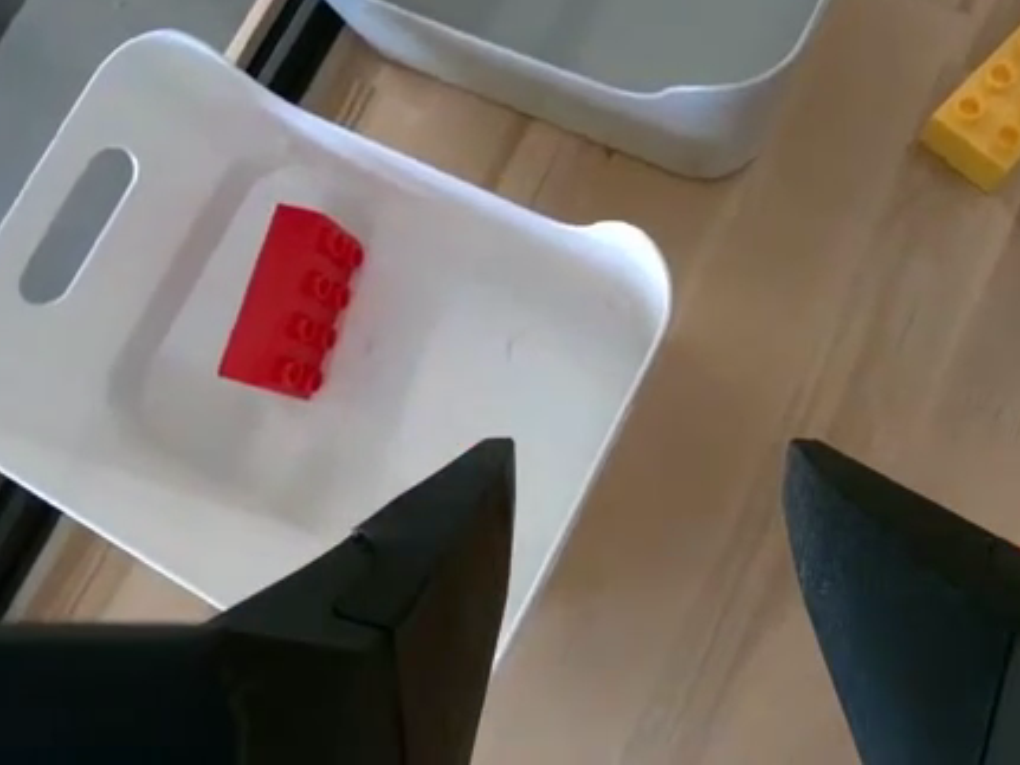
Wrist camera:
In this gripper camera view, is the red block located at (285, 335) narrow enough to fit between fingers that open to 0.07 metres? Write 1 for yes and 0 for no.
1
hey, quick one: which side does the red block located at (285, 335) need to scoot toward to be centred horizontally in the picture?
right
